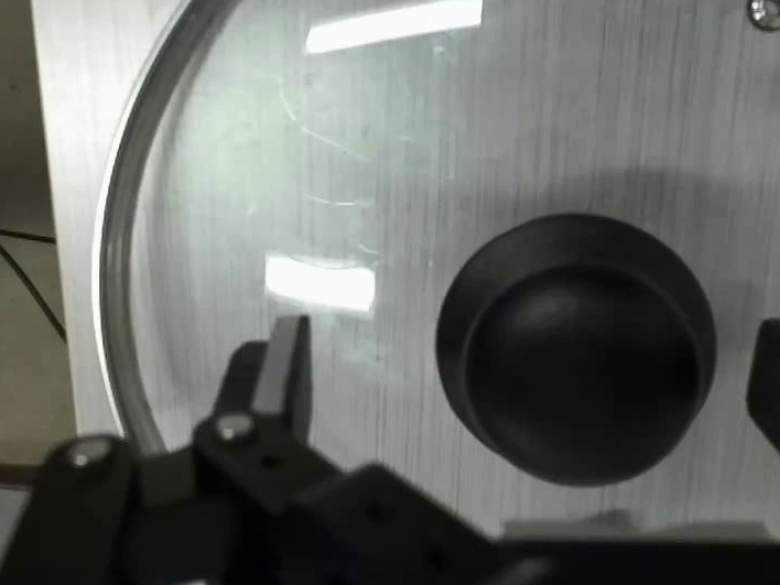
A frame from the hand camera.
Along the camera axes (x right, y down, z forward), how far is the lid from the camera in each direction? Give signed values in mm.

[82, -47, 189]

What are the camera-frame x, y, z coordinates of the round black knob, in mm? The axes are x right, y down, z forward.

[36, 15, 149]

